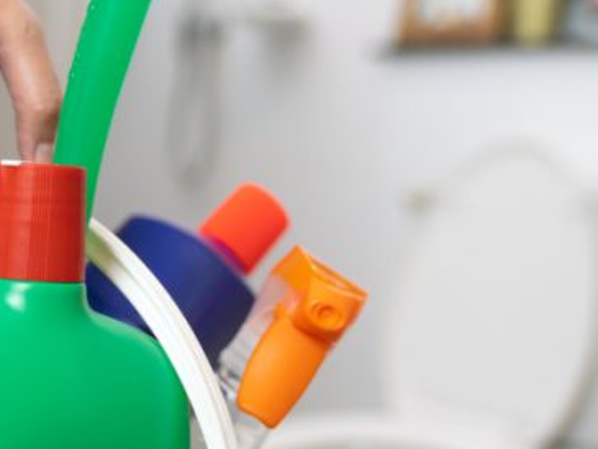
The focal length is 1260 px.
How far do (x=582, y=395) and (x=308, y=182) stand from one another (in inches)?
27.4

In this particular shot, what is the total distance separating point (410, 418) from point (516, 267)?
248 millimetres

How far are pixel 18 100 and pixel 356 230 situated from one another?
5.41 feet

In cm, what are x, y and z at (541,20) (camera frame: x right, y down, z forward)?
(35, -29, 183)

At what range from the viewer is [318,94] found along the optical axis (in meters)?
2.18

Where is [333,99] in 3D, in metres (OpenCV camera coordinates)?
(0.06, -0.21, 2.15)

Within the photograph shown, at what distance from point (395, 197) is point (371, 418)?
18.7 inches

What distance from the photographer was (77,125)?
44cm

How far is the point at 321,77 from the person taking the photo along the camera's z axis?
7.13 ft

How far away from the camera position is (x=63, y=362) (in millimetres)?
399

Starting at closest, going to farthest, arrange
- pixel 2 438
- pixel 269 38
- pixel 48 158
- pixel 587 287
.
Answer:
pixel 2 438 < pixel 48 158 < pixel 587 287 < pixel 269 38

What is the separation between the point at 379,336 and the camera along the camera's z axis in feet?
6.81

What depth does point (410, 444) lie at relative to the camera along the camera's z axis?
1619 mm

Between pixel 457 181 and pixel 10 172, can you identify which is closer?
pixel 10 172

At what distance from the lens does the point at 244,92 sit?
90.0 inches

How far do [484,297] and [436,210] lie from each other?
0.15 metres

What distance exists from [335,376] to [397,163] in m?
0.39

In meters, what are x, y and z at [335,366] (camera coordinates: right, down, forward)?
(0.06, 0.24, 2.16)

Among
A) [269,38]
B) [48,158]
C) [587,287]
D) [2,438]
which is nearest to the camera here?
[2,438]

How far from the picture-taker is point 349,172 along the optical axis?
212 cm

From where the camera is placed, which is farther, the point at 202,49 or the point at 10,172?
the point at 202,49

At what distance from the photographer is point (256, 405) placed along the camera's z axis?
0.46 meters

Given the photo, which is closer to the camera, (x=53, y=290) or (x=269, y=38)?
(x=53, y=290)
